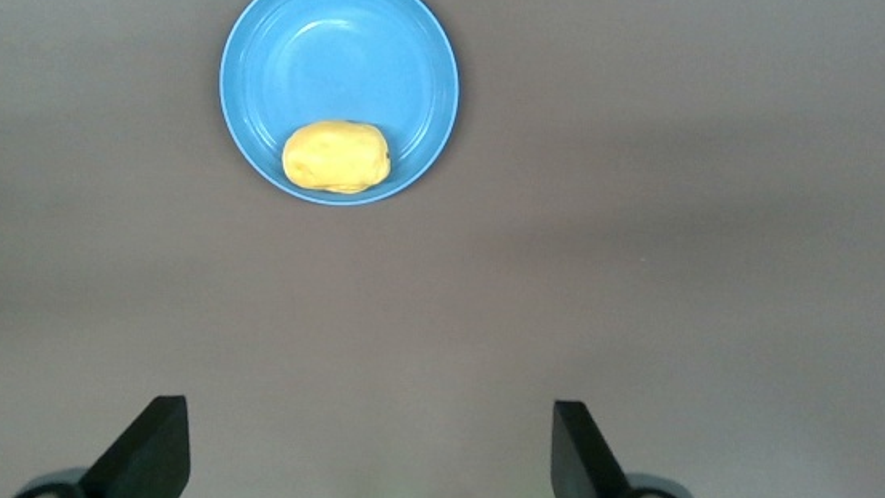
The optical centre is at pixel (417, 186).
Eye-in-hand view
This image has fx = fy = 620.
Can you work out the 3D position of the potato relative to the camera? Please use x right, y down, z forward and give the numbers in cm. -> (-6.7, -2.5, 50.3)
